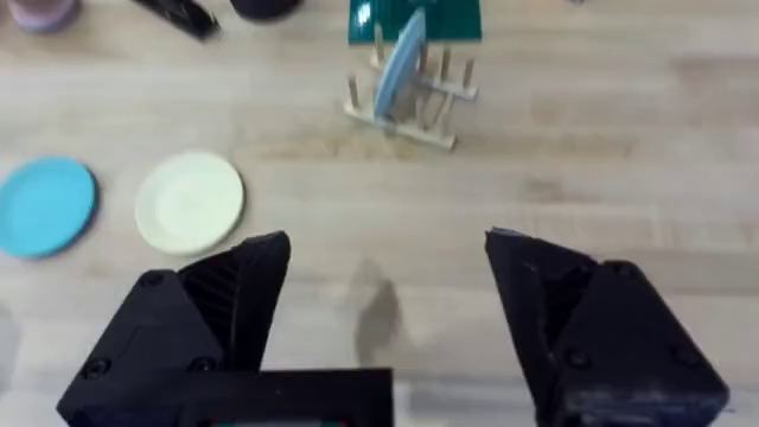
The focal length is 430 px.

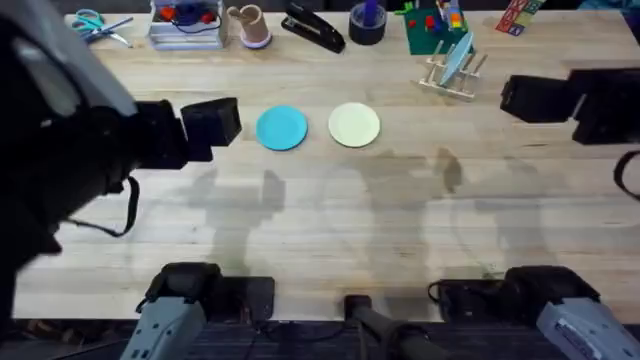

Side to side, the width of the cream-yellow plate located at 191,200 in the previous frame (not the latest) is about 12 centimetres.
